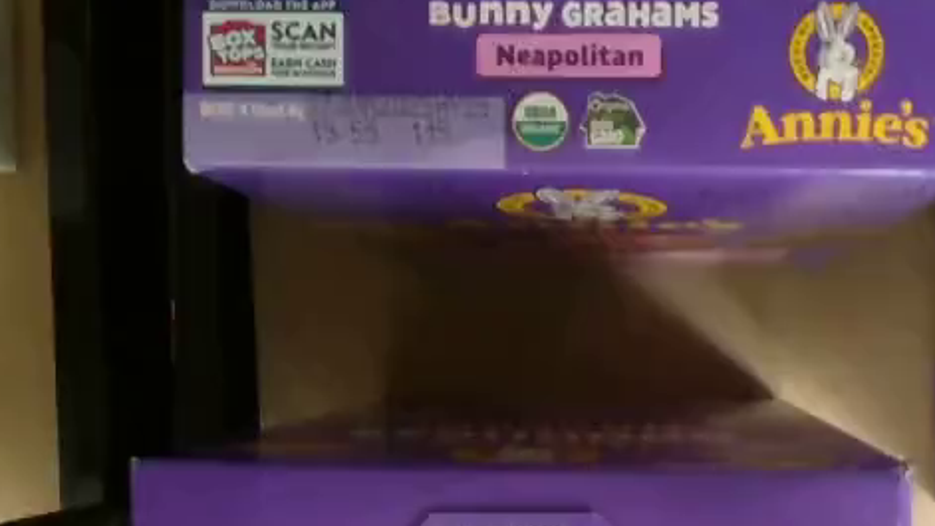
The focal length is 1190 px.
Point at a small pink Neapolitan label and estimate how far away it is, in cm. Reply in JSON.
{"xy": [503, 56], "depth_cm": 20.6}
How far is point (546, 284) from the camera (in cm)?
40.7
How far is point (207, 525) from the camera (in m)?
0.21
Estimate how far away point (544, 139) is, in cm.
20.6
